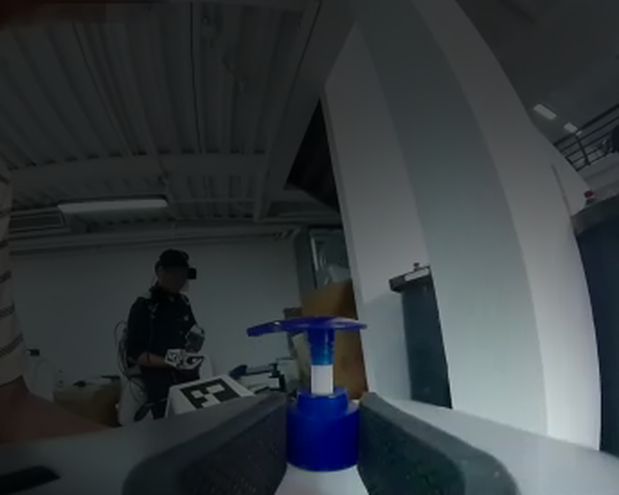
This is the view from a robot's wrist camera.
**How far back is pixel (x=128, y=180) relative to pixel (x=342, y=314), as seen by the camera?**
1.23 m.

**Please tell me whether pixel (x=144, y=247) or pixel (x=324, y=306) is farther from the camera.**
Pixel (x=144, y=247).

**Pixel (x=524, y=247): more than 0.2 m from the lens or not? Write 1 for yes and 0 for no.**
1

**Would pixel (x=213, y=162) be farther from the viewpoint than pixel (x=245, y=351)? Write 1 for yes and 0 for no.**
0

